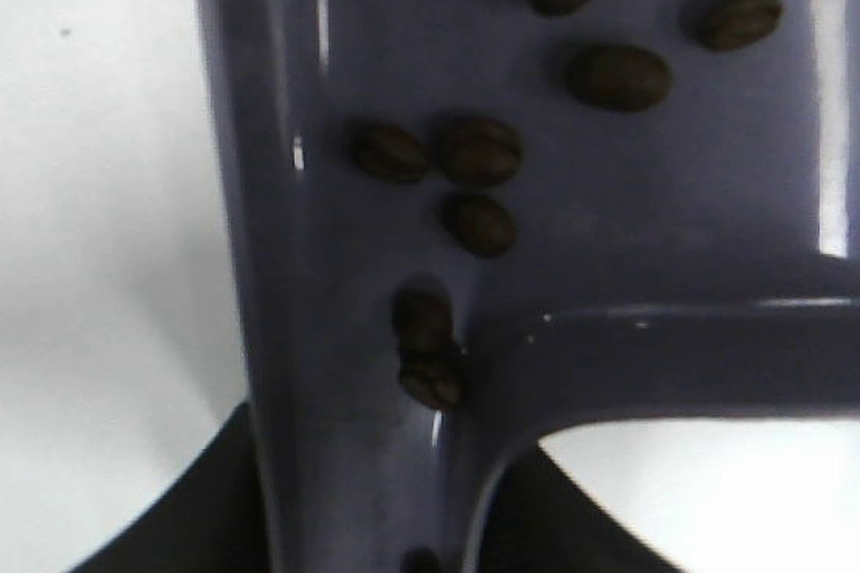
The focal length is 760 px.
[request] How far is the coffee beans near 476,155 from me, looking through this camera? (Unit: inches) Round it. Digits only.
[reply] 4
